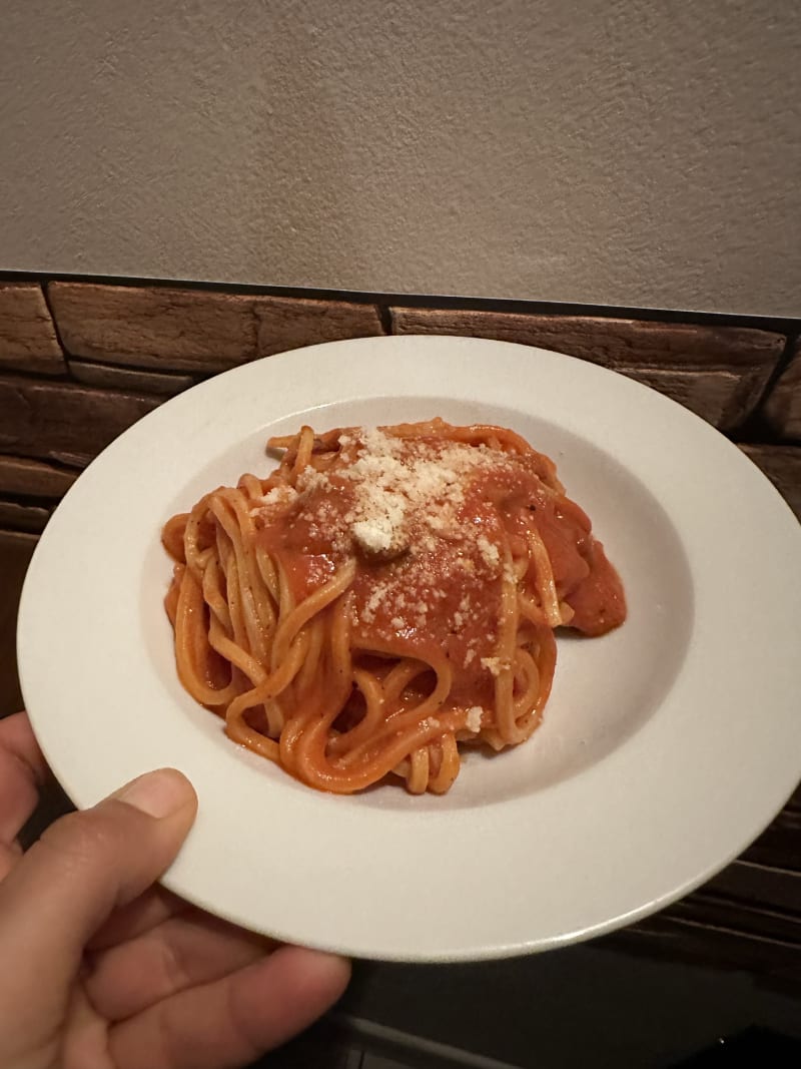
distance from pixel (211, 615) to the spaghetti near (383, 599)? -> 5.7 centimeters
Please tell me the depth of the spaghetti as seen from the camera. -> 29.2 centimeters
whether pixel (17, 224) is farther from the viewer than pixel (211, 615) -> Yes
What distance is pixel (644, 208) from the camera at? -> 31.3 centimeters
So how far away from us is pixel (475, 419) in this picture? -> 35.2 centimeters
